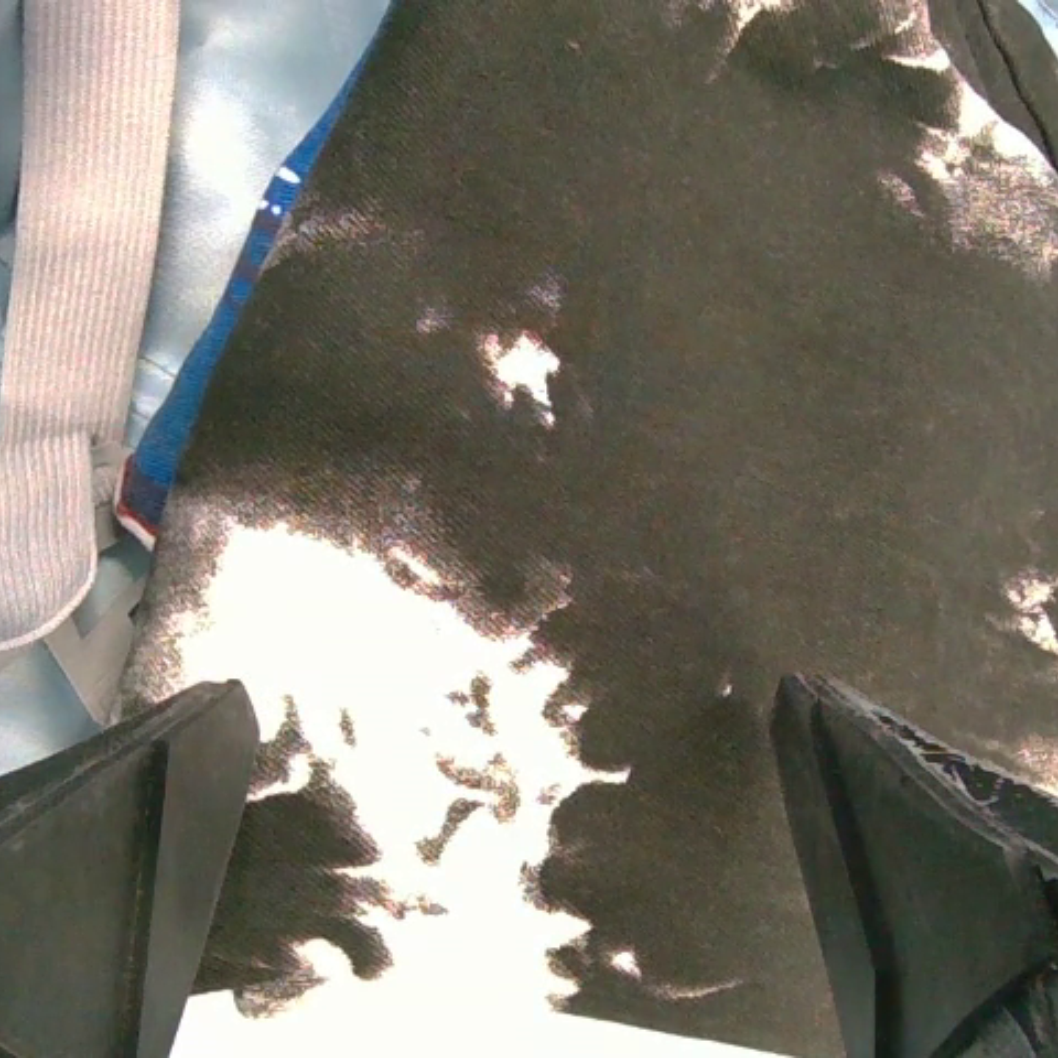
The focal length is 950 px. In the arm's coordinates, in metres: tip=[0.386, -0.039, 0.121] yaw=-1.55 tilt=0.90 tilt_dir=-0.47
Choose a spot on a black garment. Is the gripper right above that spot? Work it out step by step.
Black garment: pixel (931, 452)
Going straight down, the gripper lands at: (475, 680)
Offset right in the image: about 0.100 m
Offset up in the image: about 0.040 m
Image right, in the arm's axes = (cos(yaw), sin(yaw)) = (cos(-1.55), sin(-1.55)) = (0.021, -1.000)
Image up, in the arm's axes = (-sin(yaw), cos(yaw)) = (1.000, 0.021)
Move = offset right * image right + offset up * image up = 0.100 * (0.021, -1.000) + 0.040 * (1.000, 0.021) = (0.042, -0.099) m
Goal = tip + move = (0.386, -0.039) + (0.042, -0.099) = (0.428, -0.138) m
Length of the move = sqrt(0.042^2 + (-0.099)^2) = 0.108 m
Lined up (within 0.02 m)? 0.108 >= 0.02, so no
